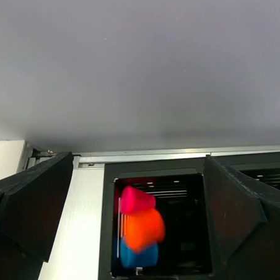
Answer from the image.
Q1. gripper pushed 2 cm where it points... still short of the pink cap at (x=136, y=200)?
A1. nope

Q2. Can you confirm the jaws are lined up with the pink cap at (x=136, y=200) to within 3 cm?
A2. nope

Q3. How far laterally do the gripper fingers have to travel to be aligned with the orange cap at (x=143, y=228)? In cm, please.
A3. right 0.4

